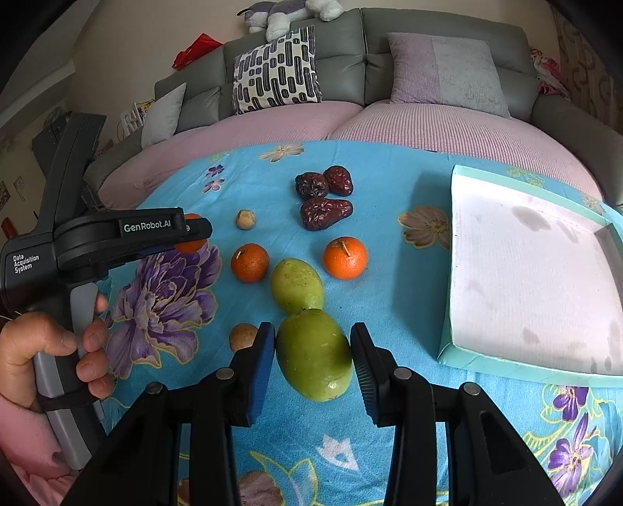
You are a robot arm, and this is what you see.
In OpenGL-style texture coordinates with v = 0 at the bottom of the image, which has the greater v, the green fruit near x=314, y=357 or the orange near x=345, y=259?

the orange

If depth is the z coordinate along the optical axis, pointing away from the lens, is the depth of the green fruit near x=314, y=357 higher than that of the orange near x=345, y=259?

no

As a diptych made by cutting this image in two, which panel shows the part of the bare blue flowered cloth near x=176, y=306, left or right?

left

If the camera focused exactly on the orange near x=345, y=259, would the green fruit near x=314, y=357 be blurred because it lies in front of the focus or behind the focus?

in front of the focus

